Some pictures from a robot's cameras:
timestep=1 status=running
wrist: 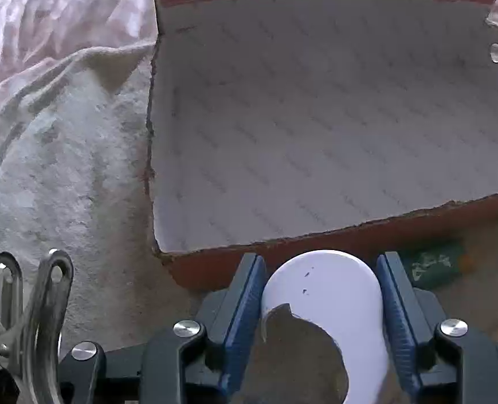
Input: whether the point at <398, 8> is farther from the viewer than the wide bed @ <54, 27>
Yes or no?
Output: no
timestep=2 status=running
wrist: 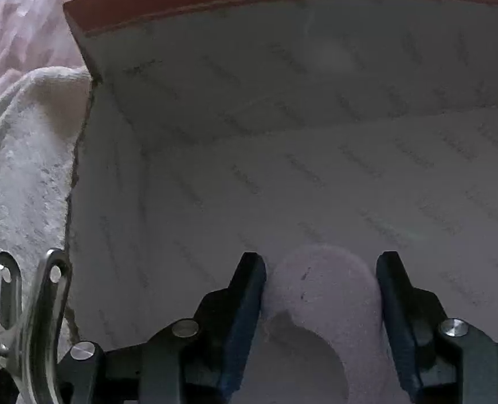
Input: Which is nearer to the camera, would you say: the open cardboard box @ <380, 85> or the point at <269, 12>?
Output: point at <269, 12>
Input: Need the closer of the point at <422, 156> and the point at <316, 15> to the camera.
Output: point at <316, 15>
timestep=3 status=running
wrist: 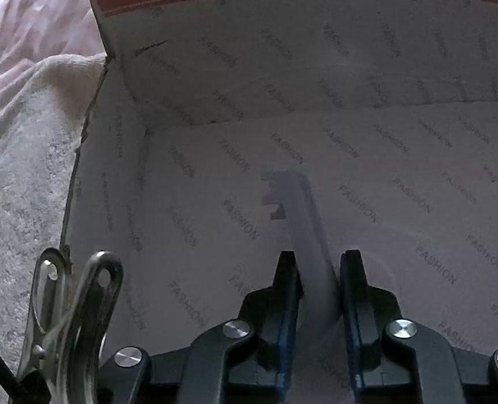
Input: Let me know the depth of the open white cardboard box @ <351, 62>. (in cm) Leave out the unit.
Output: 15
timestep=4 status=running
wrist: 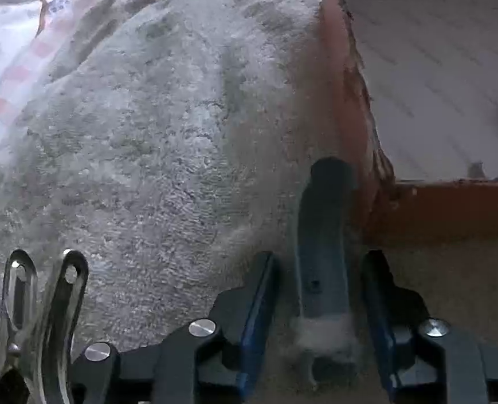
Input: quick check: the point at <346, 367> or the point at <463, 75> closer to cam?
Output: point at <346, 367>
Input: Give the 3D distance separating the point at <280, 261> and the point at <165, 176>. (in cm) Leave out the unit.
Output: 6
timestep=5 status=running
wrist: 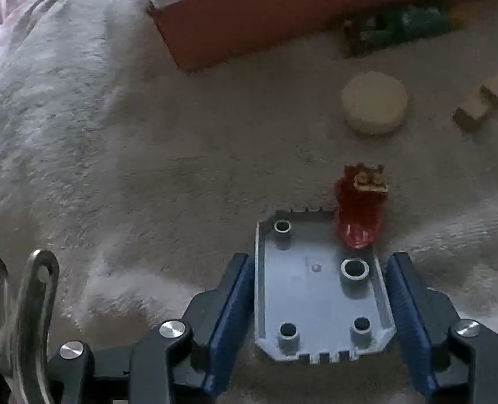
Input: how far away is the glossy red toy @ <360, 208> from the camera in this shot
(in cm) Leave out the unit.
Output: 12
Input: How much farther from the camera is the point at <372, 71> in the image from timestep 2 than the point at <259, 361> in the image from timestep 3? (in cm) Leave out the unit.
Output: 6
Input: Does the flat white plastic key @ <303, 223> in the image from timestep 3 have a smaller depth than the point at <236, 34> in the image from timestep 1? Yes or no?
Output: yes
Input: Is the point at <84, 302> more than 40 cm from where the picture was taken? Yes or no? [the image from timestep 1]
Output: no
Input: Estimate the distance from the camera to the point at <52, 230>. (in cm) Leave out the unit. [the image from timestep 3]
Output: 16
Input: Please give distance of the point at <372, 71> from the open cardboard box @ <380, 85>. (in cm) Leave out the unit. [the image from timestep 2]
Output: 1
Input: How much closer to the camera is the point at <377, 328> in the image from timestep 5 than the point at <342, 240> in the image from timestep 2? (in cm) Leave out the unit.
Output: 5
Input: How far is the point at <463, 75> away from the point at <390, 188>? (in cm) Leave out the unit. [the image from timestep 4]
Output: 12
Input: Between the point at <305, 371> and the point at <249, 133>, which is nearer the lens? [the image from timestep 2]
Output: point at <305, 371>
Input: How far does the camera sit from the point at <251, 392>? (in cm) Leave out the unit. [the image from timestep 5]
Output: 11
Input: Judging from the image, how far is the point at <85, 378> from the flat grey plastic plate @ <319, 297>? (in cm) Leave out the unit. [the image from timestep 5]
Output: 7
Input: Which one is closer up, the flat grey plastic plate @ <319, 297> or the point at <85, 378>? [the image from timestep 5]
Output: point at <85, 378>
